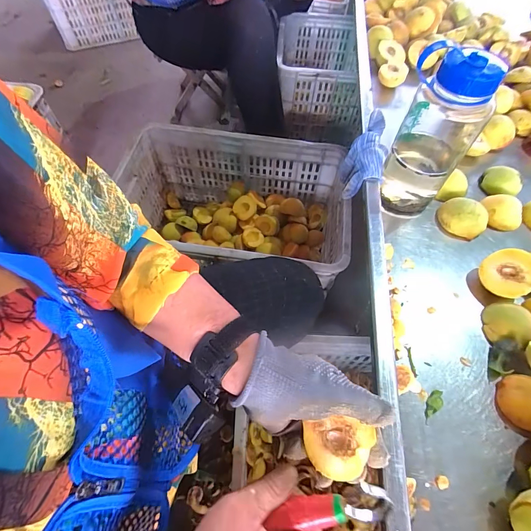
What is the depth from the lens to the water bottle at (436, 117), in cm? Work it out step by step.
Opposite edges: (469, 45), (412, 216)
Physical span parallel to the image plane: about 24.3 cm
Apparent span = sqrt((469 - 412)^2 + (216 - 45)^2) = 180 px
Focal length: about 310 px
Depth = focal length * physical span / apparent span = 310 * 24.3 / 180 = 41.9 cm
